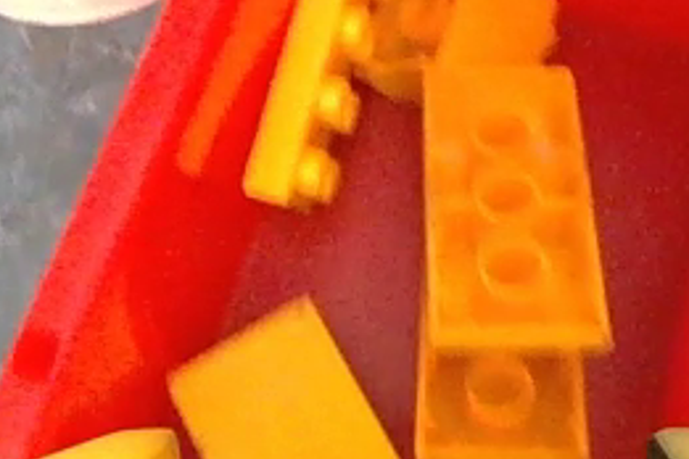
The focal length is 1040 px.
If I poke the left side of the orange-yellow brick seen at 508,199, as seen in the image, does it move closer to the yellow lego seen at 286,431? no
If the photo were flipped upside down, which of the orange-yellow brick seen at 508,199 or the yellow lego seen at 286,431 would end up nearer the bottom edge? the orange-yellow brick
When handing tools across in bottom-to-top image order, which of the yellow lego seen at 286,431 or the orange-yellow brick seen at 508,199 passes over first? the yellow lego
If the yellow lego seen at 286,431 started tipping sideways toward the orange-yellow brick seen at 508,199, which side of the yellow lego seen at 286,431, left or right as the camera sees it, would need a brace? right
